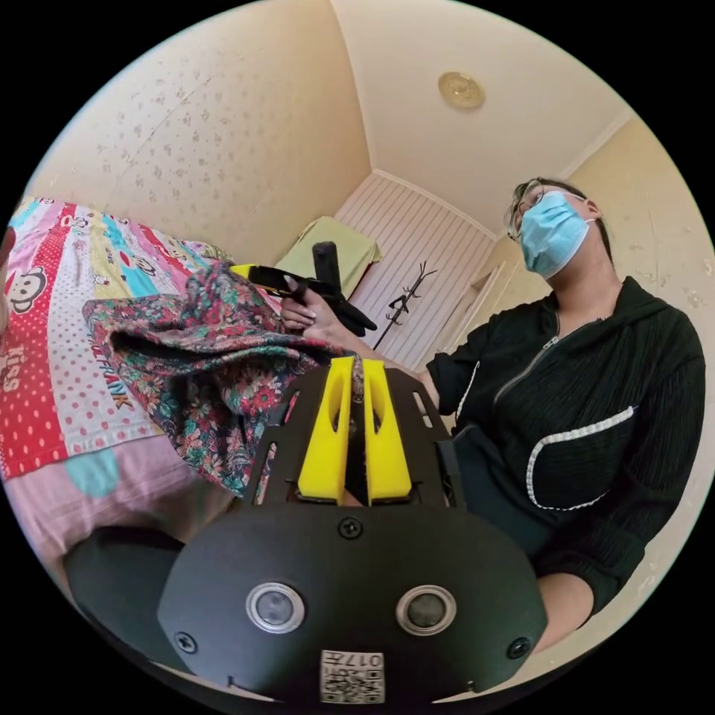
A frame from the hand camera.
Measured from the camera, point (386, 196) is 2.9 meters away.
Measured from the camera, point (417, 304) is 3.1 meters away.
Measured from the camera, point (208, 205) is 1.2 meters away.
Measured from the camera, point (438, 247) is 2.9 meters away.
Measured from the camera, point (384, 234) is 3.0 meters away.
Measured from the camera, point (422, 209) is 2.9 meters away.
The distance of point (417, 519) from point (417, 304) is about 3.3 meters.
